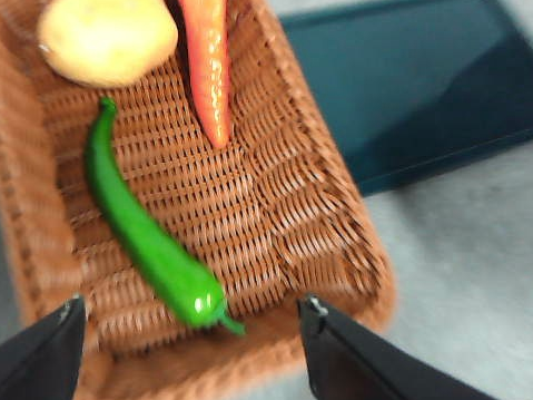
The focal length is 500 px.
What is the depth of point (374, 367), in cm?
9.1
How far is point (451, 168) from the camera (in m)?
0.393
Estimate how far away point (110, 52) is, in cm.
30.4
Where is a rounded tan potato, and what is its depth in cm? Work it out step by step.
Position in the image: (107, 32)
Opposite edges: (44, 56), (168, 12)
Apparent size = sqrt((168 - 44)^2 + (56 - 12)^2) = 132 px
Real size ≈ 8.3 cm
Depth = focal length * real size / apparent size = 500 * 8.3 / 132 = 31.4 cm
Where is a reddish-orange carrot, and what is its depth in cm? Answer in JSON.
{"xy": [206, 26], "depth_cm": 33.1}
